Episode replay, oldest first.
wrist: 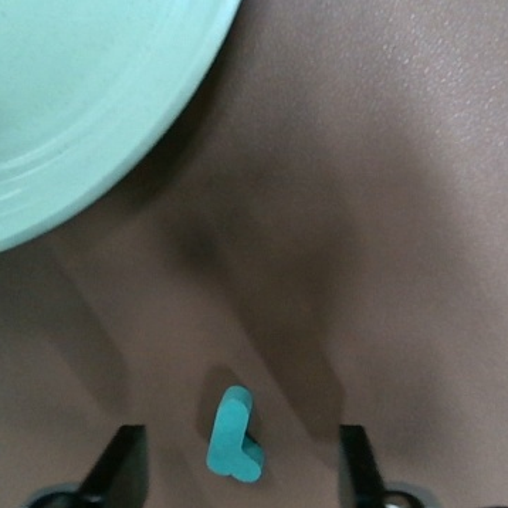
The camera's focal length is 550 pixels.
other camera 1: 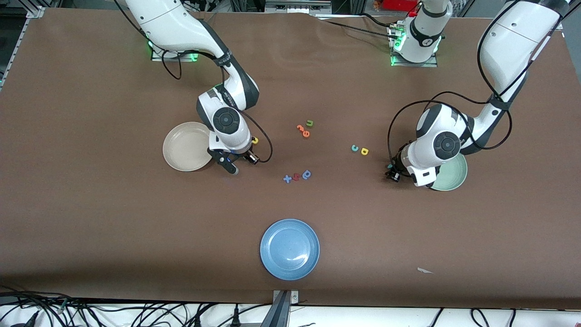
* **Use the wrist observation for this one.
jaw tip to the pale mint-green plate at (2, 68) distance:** 12.6 cm.
